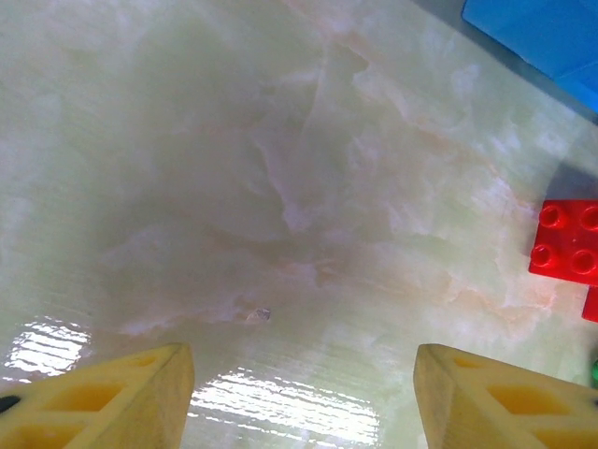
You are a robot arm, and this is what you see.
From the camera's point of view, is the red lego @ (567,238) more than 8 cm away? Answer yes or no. Yes
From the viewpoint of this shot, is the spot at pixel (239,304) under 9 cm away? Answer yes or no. No
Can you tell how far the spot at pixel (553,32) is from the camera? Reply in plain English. Roughly 10.5 cm from the viewpoint.
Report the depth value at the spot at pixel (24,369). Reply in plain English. About 10.0 cm.
